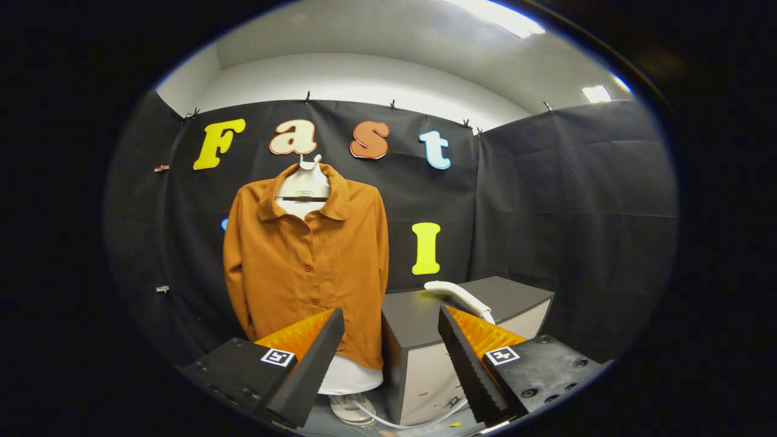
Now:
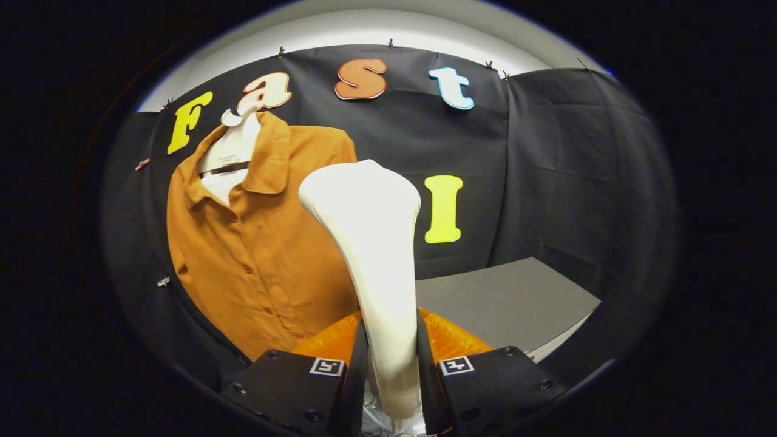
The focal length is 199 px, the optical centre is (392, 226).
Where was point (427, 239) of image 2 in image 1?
[414, 271]
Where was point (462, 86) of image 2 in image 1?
[443, 148]
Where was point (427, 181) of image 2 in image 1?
[414, 227]
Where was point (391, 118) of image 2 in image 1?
[388, 176]
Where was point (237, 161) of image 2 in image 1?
[312, 195]
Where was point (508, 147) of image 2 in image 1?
[476, 197]
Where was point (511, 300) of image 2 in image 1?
[481, 297]
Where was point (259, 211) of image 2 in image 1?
[325, 230]
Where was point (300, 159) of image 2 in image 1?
[354, 201]
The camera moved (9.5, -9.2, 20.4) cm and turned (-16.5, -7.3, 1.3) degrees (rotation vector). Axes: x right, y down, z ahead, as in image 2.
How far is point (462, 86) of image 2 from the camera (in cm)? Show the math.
Match in image 1: (443, 148)
Lens distortion: too large to triangulate
Depth by eye: about 64.1 cm
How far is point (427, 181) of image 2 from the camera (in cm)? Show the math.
Match in image 1: (414, 227)
Lens distortion: too large to triangulate
Depth by eye: about 75.4 cm
